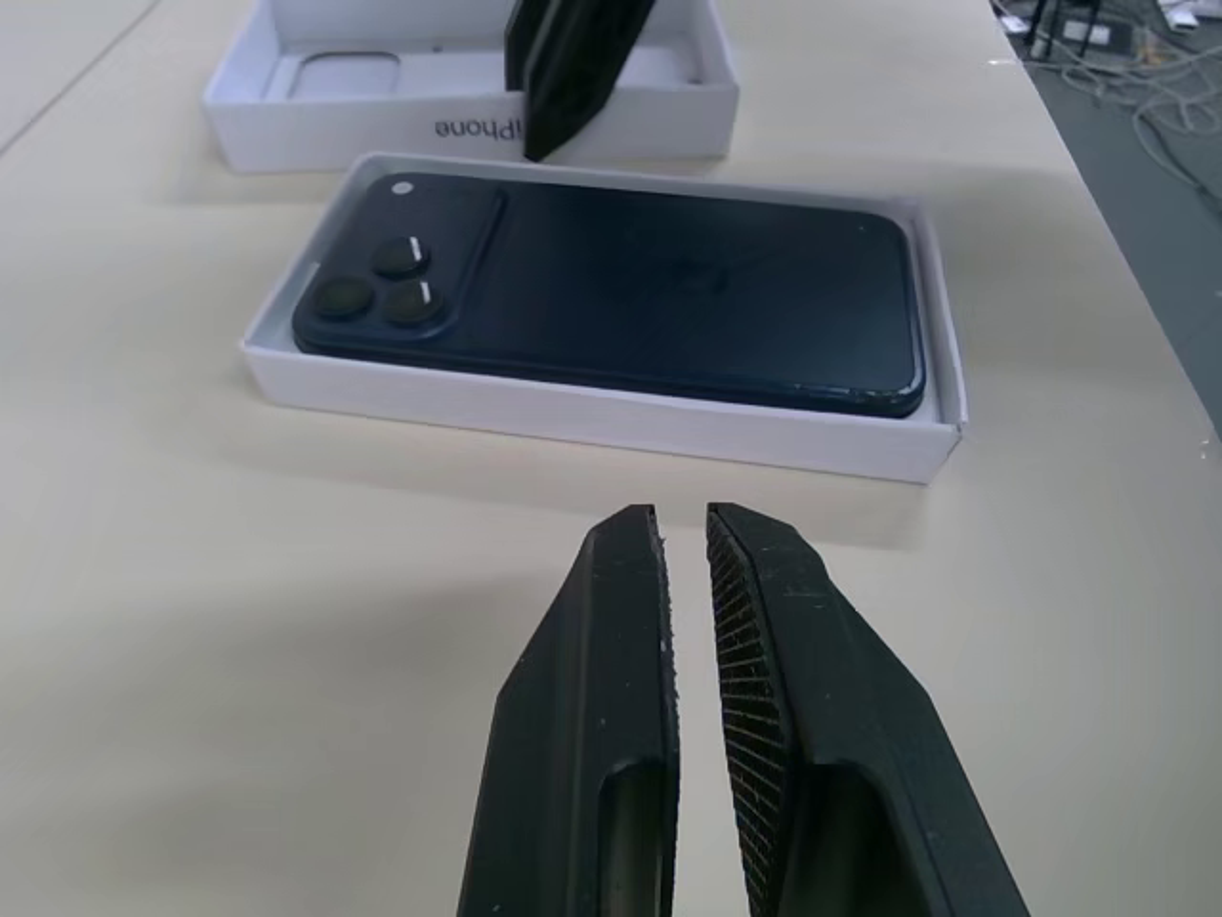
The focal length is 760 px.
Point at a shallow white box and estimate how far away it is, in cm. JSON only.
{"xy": [575, 411], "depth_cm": 18.6}
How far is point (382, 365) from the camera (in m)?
0.187
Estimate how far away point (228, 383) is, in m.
0.203
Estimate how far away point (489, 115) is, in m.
0.256
